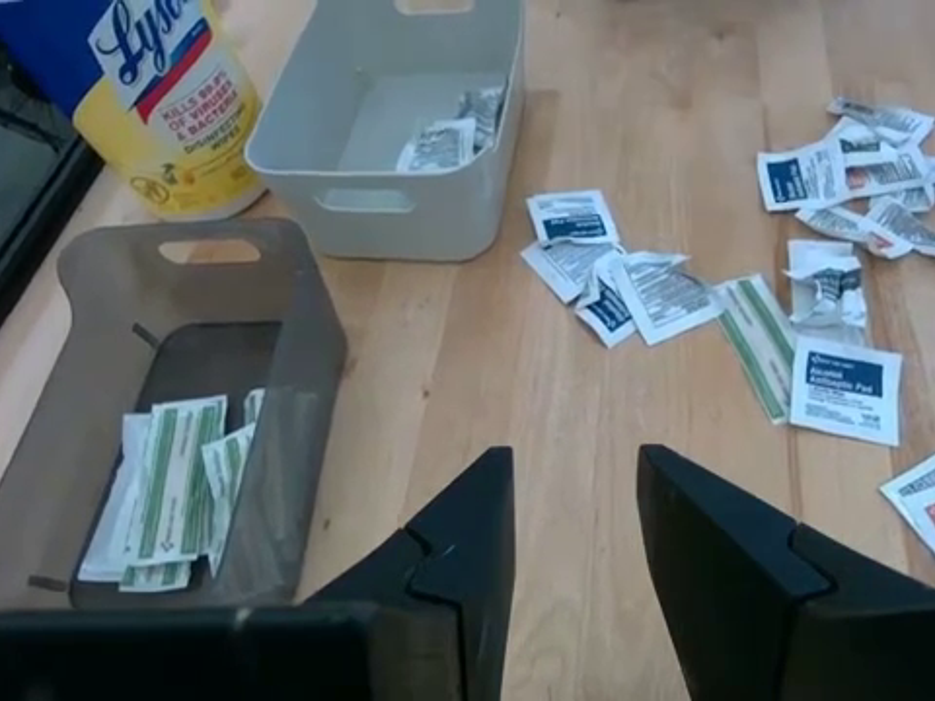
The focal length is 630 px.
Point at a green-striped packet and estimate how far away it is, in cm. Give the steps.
Position in the image: (754, 324)
Opposite edges: (740, 359), (793, 333)
Size in pixels = sqrt((793 - 740)**2 + (359 - 333)**2) = 59 px
True size ~ 3.2 cm
Depth = focal length * true size / size in pixels = 630 * 3.2 / 59 = 34.2 cm
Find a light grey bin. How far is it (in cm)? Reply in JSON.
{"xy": [382, 67], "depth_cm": 47.9}
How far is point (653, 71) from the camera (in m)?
0.46
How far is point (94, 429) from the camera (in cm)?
33.4
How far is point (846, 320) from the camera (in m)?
0.33
